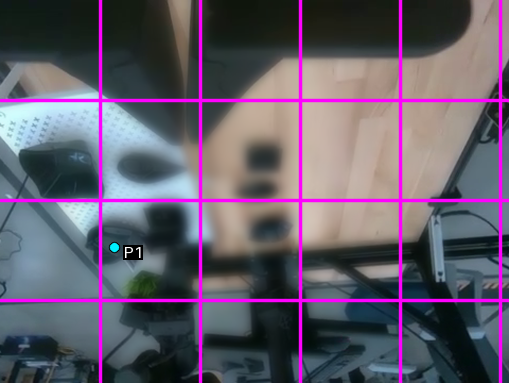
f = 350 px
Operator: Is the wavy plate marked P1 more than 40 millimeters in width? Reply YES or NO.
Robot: YES
